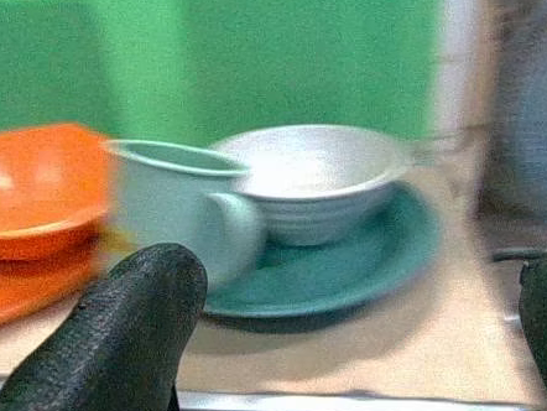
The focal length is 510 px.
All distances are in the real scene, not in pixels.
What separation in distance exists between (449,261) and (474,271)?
1.9cm

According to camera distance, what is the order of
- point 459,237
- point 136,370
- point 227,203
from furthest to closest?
point 459,237, point 227,203, point 136,370

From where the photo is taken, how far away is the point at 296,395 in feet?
0.861

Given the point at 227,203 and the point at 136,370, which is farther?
the point at 227,203

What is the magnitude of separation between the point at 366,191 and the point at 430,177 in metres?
0.207

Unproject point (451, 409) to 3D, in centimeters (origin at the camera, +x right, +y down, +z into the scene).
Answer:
(9.1, 10.5, 24.7)

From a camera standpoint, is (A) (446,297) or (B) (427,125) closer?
(A) (446,297)

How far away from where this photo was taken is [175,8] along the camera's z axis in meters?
0.491

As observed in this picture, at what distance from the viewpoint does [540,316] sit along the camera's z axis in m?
0.088

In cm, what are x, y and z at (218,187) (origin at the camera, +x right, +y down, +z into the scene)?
(-2.8, -0.8, 26.1)

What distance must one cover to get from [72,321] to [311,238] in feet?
0.891

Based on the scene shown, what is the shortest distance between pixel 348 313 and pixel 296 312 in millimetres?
48

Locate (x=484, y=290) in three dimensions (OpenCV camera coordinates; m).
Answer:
(0.143, 0.058, 0.329)

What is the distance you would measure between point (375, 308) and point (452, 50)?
28.9 cm

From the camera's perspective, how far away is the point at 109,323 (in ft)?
0.225

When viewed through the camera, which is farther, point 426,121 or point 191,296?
point 426,121

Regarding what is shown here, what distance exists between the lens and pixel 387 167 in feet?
1.249

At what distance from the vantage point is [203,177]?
260 mm

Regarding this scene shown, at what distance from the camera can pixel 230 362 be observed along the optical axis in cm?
28.6

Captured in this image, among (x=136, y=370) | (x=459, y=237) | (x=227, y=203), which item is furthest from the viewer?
(x=459, y=237)

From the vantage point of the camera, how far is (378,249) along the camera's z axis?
0.354 metres

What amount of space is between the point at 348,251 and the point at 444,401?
127 mm

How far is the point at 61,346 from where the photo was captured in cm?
6.6
